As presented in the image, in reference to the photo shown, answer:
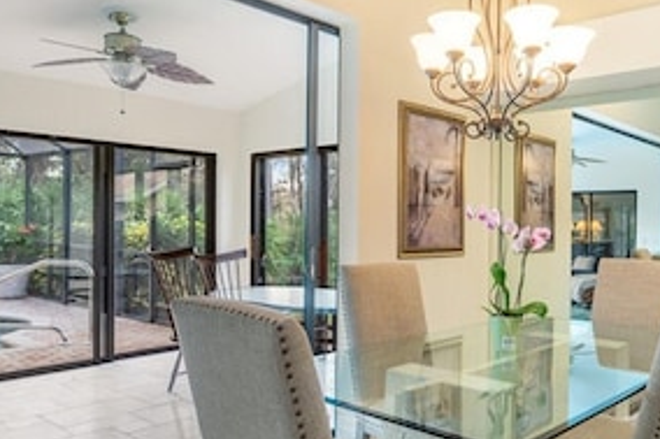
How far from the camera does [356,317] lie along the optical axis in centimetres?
271

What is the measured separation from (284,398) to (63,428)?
3.18 m

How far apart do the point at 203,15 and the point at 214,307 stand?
11.7 feet

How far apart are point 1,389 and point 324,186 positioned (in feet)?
9.40

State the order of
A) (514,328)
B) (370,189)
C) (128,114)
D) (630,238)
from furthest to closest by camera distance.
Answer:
(128,114), (630,238), (370,189), (514,328)

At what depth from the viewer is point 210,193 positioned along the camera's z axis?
644 cm

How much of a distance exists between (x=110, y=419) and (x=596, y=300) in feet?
10.0

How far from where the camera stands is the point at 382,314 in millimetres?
2774

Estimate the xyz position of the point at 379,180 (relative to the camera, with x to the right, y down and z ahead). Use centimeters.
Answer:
(32, -22, 342)

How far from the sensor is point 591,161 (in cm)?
475

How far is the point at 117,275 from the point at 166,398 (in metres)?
1.62

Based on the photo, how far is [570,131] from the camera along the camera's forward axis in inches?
184

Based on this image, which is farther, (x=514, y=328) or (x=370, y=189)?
(x=370, y=189)

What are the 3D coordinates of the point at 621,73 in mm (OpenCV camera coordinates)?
(1750, -870, 3327)

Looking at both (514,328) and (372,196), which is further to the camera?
(372,196)

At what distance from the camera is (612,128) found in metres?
4.68

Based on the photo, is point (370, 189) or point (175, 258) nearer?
point (370, 189)

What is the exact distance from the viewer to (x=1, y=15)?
172 inches

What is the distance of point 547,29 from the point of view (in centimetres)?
206

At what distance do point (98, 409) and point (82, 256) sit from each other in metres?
1.76

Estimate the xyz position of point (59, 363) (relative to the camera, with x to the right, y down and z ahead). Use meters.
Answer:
(-2.17, 1.21, 5.38)

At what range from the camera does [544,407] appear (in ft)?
5.78

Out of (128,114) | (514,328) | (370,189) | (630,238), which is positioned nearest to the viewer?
(514,328)
